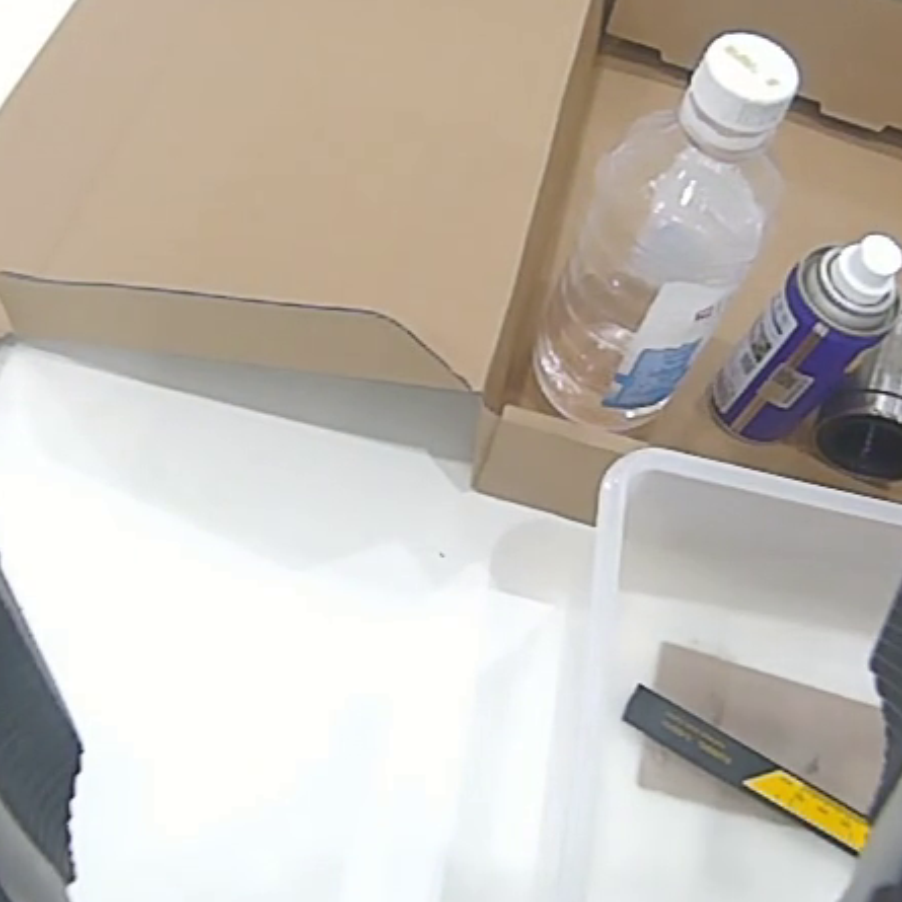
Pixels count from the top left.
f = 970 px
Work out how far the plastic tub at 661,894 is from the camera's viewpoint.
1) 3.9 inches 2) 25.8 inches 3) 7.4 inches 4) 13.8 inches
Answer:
4)
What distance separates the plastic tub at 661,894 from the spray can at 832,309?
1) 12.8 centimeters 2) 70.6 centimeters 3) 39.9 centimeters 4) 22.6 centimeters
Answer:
4)
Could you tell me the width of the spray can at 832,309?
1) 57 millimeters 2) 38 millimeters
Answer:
2)
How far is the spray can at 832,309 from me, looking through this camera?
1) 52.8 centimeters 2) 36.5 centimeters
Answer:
2)
